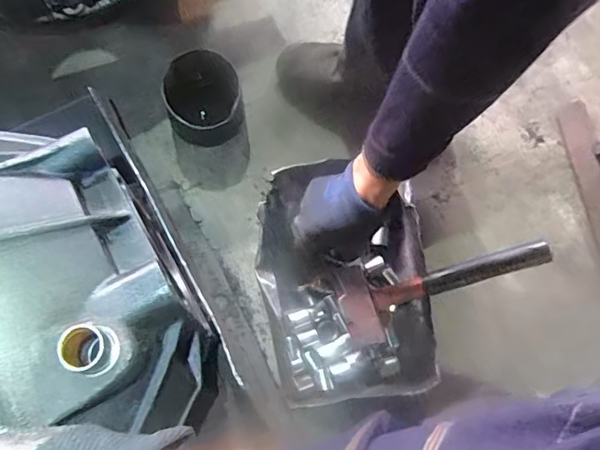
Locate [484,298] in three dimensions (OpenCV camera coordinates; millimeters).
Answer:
(255, 102, 696)

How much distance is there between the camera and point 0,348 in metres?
0.270

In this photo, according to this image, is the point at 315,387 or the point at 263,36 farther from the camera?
the point at 263,36

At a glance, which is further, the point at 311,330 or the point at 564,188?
the point at 564,188

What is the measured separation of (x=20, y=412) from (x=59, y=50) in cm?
61.2

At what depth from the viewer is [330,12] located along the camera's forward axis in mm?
767

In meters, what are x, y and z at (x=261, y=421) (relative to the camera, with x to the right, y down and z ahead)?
(-0.045, 0.225, 0.557)

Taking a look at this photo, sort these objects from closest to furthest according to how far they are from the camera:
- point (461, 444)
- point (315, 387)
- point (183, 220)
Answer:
1. point (461, 444)
2. point (315, 387)
3. point (183, 220)

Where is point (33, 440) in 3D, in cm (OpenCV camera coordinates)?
(-13.7, 11.1, 24.2)

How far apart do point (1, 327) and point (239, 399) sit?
35.2 centimetres

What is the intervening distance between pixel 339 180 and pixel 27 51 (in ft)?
1.683

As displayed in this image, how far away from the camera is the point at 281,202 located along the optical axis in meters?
0.644

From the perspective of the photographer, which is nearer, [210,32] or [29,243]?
[29,243]

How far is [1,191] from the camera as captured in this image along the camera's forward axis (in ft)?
1.043

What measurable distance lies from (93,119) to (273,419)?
0.421 metres

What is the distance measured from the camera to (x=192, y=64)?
26.02 inches

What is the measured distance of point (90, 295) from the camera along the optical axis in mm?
315

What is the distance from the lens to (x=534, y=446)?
20.1cm

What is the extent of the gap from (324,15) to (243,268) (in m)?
0.417

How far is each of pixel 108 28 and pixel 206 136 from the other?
9.03 inches

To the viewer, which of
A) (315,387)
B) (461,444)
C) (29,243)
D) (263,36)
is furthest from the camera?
(263,36)

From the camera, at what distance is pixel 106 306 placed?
1.026ft

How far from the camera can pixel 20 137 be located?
0.401 meters
